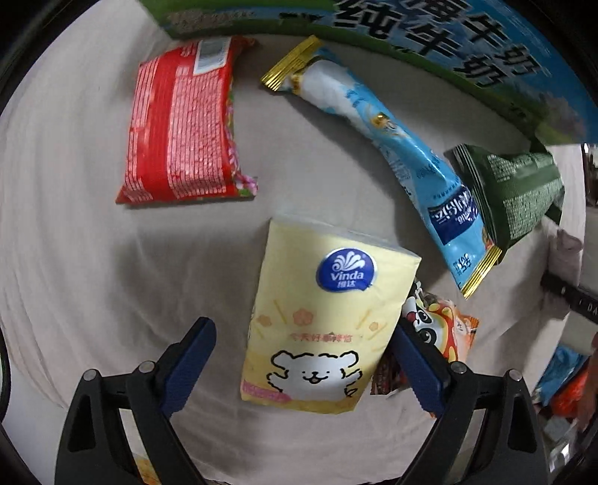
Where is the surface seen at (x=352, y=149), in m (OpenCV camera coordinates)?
(0.025, -0.050, 0.100)

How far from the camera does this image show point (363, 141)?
3.93 inches

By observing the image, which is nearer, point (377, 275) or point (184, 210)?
point (377, 275)

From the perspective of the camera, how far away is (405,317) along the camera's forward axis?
97mm

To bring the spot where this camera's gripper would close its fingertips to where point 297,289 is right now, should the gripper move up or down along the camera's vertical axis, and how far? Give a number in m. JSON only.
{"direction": "up", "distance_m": 0.022}

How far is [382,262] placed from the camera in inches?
3.11

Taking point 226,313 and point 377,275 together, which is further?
point 226,313

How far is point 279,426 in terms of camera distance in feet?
0.441

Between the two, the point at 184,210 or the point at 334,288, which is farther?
the point at 184,210

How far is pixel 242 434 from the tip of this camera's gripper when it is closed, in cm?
11.8

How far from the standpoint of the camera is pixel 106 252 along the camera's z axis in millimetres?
103

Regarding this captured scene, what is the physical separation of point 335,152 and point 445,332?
10.3 centimetres

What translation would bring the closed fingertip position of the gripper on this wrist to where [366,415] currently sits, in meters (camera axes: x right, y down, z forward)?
(0.051, 0.090, 0.007)

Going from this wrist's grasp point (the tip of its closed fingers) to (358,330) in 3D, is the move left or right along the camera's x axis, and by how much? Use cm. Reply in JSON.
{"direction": "right", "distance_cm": 2.3}

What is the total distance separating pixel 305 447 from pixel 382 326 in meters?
0.149

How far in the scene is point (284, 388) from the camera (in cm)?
8.9

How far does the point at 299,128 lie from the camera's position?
9.7 cm

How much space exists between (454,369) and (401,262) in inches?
1.83

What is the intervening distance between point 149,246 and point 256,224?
6.1cm

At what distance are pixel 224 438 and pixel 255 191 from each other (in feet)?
0.623

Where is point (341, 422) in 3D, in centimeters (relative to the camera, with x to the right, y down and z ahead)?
(3.1, 12.9, 13.8)

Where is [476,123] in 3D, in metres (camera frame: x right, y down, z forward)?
(0.113, -0.084, 0.097)

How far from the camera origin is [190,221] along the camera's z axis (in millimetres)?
103

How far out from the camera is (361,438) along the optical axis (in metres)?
0.144

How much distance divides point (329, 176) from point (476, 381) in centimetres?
10.5
